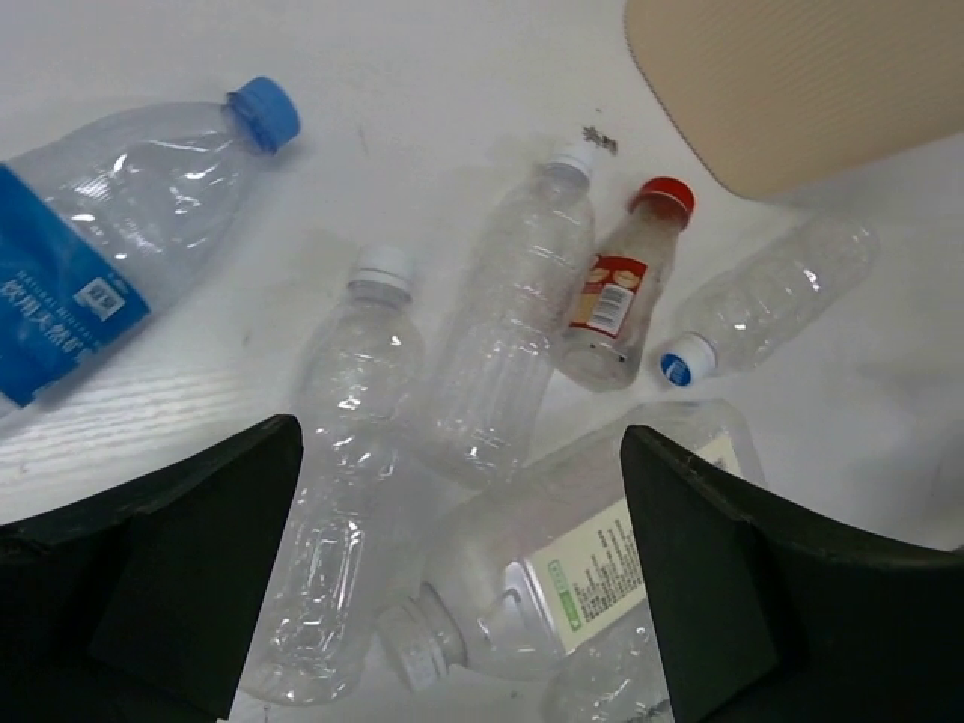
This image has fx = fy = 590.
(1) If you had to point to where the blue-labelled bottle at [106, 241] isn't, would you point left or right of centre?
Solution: right
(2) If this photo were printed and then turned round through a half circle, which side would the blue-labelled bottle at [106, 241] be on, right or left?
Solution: right
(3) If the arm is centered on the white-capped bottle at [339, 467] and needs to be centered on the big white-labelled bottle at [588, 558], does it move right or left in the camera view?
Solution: right
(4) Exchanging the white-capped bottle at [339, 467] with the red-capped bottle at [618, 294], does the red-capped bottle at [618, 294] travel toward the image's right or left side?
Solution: left
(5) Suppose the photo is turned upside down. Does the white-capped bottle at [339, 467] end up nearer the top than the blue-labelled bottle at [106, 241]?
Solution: yes
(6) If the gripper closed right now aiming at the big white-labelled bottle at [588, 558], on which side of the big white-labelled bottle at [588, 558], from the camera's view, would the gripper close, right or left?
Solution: left
